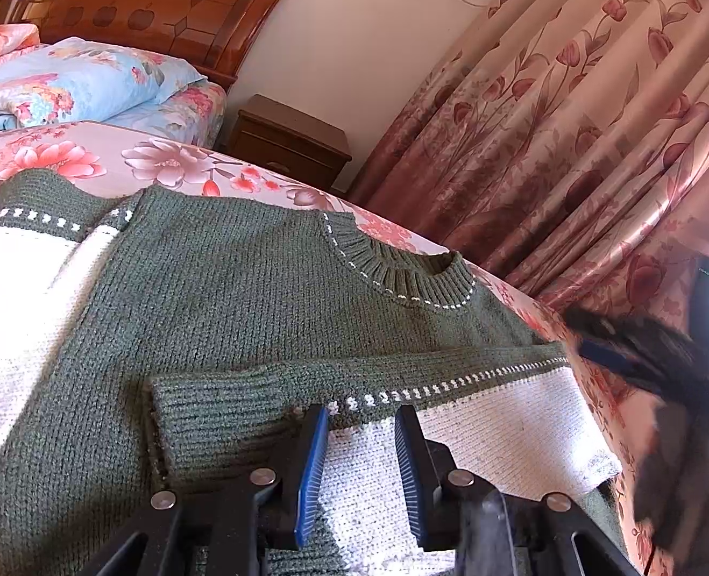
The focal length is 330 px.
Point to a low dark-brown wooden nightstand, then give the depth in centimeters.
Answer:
[290,142], 114.7 centimeters

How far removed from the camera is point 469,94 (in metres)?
0.95

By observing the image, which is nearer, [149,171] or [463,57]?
[149,171]

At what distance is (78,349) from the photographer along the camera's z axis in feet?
0.26

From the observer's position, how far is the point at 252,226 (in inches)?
7.44

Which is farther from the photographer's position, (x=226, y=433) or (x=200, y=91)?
(x=200, y=91)

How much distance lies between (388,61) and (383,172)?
55.8 cm

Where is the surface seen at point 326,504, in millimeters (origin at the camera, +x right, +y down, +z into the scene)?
(-10, 73, 95)

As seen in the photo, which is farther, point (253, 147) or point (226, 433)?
point (253, 147)

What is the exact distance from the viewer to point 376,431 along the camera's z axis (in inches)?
4.99

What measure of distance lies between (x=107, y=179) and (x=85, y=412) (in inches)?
6.55

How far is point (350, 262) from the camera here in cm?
21.9

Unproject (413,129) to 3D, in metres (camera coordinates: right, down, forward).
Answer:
(0.230, -0.637, 1.199)

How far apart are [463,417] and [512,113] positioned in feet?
2.87

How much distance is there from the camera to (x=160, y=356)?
0.10 meters

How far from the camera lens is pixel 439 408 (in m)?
0.16

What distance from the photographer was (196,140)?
86.2 cm

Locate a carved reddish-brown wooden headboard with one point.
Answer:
(153, 5)

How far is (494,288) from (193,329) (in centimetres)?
35.3

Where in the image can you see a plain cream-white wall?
(368,37)
